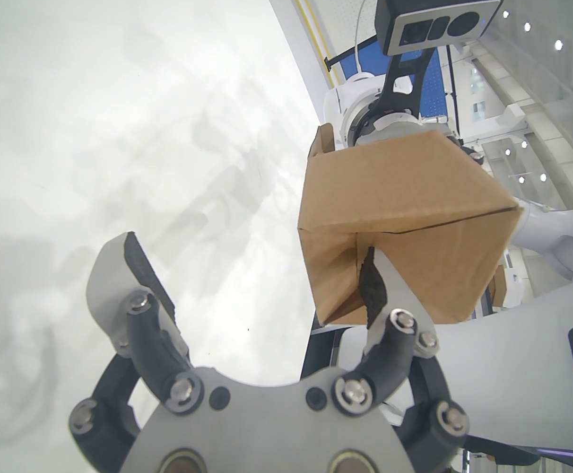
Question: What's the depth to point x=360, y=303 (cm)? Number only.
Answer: 13.4

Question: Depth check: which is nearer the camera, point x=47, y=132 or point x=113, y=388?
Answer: point x=113, y=388

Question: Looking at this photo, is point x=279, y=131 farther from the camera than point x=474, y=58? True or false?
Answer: False.

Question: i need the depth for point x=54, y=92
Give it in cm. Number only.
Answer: 15.0

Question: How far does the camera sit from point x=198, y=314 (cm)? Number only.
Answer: 24.4

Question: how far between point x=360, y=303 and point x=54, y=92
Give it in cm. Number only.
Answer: 26.9

